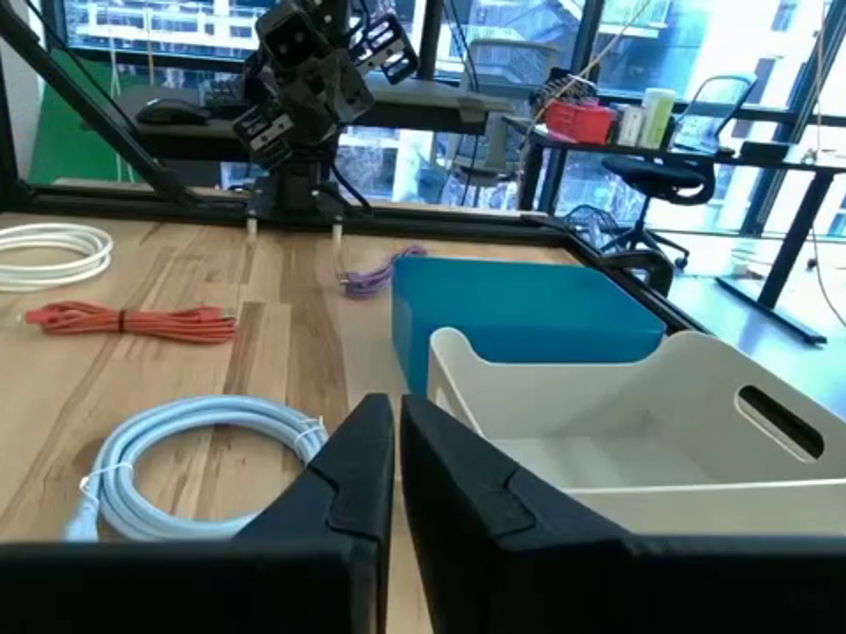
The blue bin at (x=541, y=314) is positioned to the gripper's right.
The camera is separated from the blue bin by 0.41 m.
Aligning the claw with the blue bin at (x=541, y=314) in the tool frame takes 0.13 m to the right and 0.09 m down.
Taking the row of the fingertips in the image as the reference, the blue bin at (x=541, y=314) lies above it.
